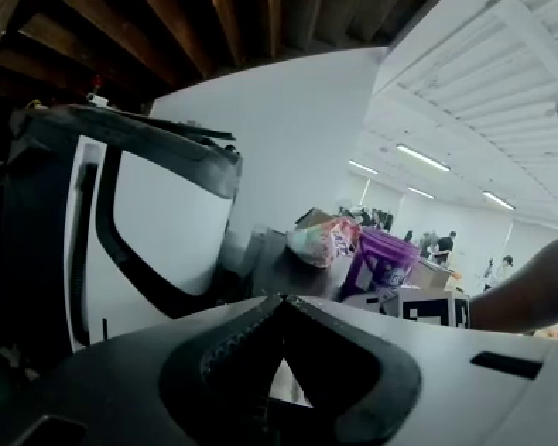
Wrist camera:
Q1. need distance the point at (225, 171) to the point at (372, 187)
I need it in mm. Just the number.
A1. 4970

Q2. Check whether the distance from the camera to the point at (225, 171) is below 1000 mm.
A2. yes

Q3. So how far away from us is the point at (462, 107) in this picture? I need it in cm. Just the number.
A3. 184.0

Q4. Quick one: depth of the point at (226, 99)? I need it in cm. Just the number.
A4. 151.6

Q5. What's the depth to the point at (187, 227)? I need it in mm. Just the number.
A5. 486

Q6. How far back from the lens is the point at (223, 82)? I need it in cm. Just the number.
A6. 147.2

